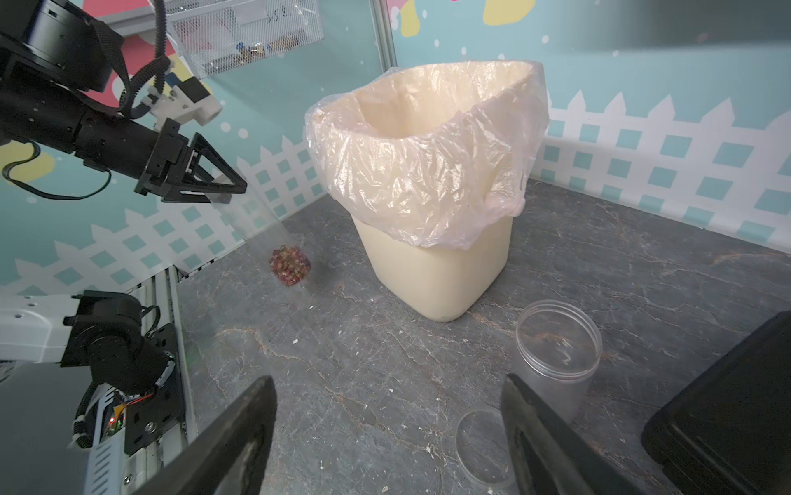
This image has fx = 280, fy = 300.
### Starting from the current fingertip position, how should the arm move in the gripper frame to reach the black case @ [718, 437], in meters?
right 0.243 m, down 0.126 m and forward 0.062 m

